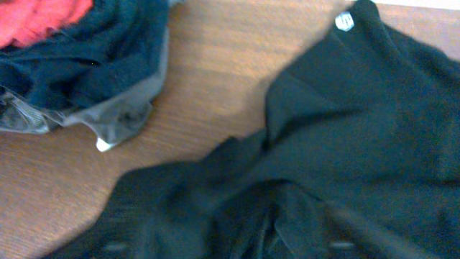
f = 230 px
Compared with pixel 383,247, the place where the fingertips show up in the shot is higher.
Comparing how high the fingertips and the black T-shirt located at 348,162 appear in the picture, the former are lower.
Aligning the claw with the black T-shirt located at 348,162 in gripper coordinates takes 10 cm to the right and 4 cm down.
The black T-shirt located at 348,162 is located 15 cm from the end effector's fingertips.
